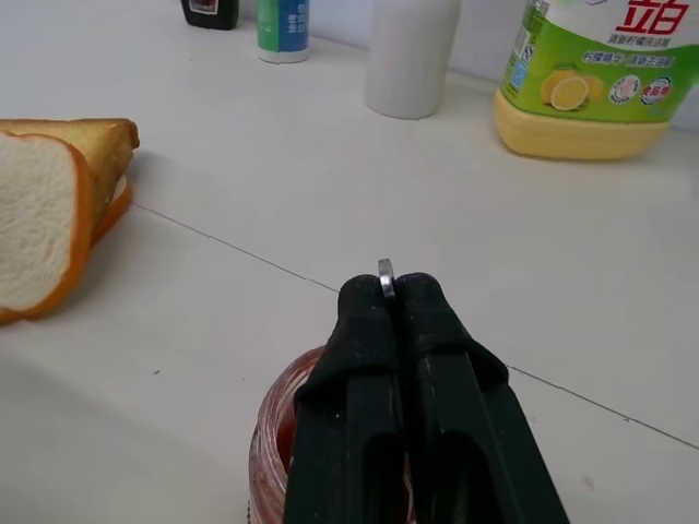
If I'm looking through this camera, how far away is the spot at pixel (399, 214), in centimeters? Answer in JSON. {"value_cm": 30.6}
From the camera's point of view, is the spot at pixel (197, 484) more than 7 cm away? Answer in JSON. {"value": true}
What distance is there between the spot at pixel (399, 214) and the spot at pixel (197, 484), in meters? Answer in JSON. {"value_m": 0.207}
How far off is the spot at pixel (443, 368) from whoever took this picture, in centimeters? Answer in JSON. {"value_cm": 6.4}
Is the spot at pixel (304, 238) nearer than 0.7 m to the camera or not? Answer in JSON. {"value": true}
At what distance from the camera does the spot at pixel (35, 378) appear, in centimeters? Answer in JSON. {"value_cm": 19.7}
